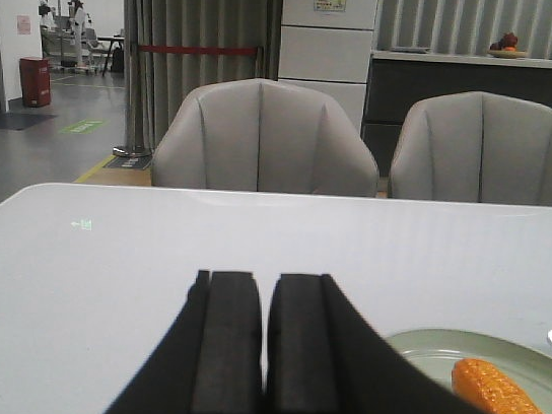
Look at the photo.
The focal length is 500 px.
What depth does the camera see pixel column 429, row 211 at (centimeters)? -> 83.6 cm
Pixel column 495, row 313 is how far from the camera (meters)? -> 0.539 m
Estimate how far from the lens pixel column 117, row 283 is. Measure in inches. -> 21.5 in
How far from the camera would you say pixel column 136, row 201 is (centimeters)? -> 79.3 cm
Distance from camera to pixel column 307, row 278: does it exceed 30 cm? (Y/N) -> N
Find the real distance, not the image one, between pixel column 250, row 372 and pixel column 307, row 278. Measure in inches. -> 1.3 in
